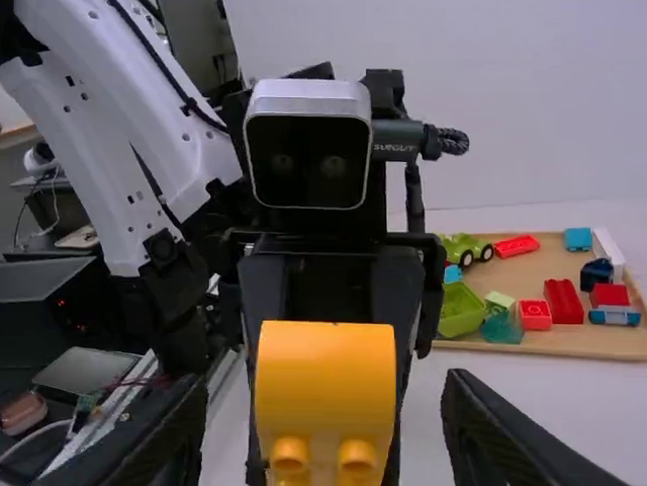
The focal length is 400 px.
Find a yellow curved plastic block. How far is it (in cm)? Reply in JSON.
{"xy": [326, 380], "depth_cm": 8.6}
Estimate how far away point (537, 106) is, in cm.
67.9
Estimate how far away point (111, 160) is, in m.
0.34
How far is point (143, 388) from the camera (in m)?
0.46
